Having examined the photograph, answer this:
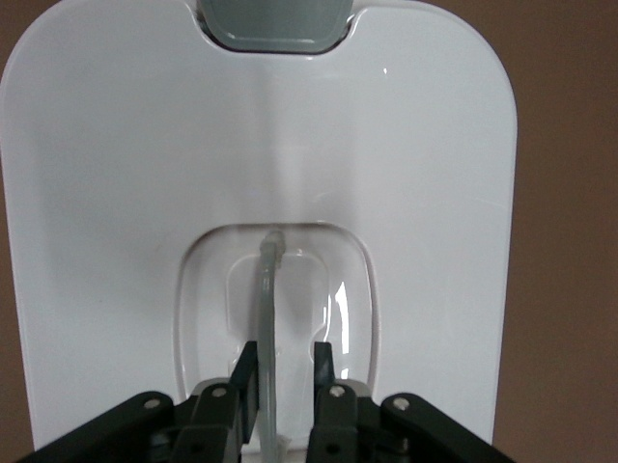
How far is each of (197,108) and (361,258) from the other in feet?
0.32

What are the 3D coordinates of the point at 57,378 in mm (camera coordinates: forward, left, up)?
(174, 119, -67)

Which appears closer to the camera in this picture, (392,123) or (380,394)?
(392,123)

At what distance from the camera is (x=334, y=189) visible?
17.1 centimetres

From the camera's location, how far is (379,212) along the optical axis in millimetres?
175

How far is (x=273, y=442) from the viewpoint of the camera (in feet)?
0.55

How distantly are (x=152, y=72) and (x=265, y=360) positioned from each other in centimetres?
13.0

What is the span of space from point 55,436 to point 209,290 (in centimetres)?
10.4

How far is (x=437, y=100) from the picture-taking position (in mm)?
168

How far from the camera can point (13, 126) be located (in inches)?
6.08

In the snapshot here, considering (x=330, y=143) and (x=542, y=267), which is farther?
(x=542, y=267)

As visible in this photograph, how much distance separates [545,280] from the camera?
0.35 m

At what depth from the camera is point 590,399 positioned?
378mm

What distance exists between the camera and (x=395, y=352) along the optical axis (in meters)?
0.19

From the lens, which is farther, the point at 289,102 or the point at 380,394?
the point at 380,394

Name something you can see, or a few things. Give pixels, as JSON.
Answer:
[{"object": "clear handle", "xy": [267, 319]}]

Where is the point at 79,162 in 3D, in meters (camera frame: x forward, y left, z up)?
(0.159, 0.100, 0.031)

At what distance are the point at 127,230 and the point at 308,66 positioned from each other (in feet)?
0.35
